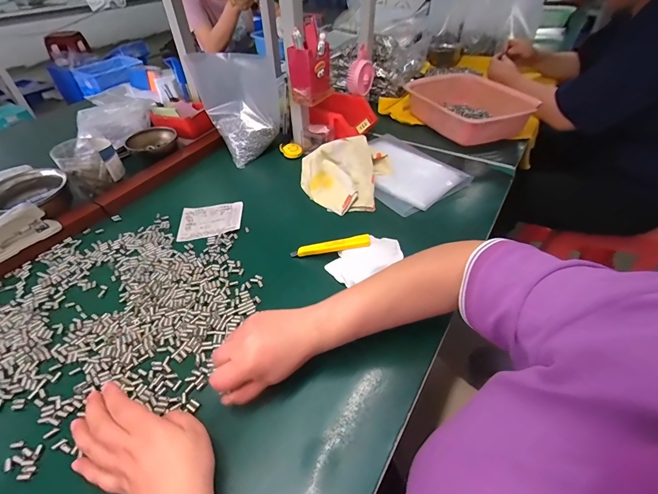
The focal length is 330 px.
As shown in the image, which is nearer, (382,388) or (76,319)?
(382,388)

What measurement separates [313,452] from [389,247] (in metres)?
0.292

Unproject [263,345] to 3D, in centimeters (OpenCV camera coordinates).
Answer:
(-6.6, 10.0, 33.0)

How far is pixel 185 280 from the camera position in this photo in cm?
48.5

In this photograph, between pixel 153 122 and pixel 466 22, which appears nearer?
pixel 153 122

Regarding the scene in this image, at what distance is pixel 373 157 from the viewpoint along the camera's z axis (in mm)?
653

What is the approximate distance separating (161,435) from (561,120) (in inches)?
39.72

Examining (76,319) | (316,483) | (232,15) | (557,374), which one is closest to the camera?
(557,374)

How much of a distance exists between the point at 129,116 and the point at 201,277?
1.653ft

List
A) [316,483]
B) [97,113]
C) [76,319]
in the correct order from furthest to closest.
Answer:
[97,113], [76,319], [316,483]

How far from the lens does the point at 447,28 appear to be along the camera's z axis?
119.2cm

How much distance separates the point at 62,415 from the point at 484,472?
0.422 metres

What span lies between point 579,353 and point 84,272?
24.16 inches

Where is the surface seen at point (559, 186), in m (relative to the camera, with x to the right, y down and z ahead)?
(0.725, -0.190, 1.025)

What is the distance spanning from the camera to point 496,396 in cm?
26.5

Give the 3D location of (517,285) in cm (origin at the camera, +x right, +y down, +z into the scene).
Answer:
(17.0, 3.5, 29.4)

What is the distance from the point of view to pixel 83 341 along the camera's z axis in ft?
1.369

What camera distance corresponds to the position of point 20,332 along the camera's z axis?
1.408 ft

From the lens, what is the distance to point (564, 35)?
158.8cm

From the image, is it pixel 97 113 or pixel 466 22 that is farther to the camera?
pixel 466 22

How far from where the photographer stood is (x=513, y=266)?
1.028 ft

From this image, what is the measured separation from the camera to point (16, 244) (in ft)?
1.649

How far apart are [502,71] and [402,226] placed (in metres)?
0.796
